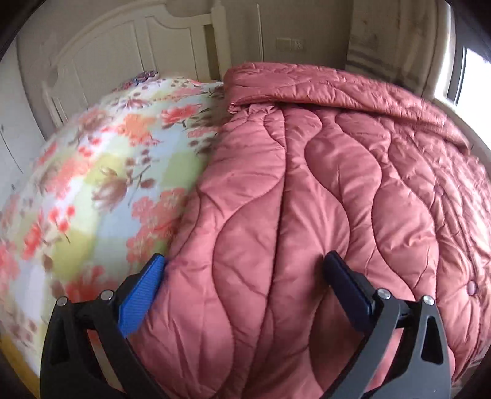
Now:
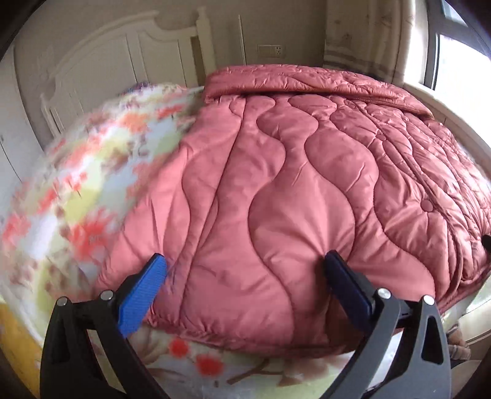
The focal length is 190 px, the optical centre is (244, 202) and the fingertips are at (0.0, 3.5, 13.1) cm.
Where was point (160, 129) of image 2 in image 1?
[168, 143]
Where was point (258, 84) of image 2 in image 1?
[300, 94]
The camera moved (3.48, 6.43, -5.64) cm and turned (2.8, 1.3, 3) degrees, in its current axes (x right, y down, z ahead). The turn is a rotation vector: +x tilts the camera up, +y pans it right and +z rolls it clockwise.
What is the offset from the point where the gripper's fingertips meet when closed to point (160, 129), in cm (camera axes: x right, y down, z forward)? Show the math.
Same point in image 1: (168, 143)
Lens distortion: too large to triangulate
Estimated depth ≈ 28.6 cm
Right of the camera ≈ -14.4 cm
Down from the camera ≈ -12.4 cm
From the fingertips = (right, down, depth) − fingertips = (-14.4, -12.4, 28.6) − (0.0, 3.5, 13.1) = (-14.4, -15.9, 15.5) cm
Between the fingers? no
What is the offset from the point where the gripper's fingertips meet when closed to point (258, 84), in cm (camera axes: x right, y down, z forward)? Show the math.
Same point in image 1: (300, 94)
Lens distortion: too large to triangulate
Estimated depth ≈ 26.3 cm
Right of the camera ≈ 2.2 cm
Down from the camera ≈ -18.9 cm
From the fingertips = (right, down, depth) − fingertips = (2.2, -18.9, 26.3) − (0.0, 3.5, 13.1) = (2.2, -22.4, 13.2) cm
Between the fingers? no
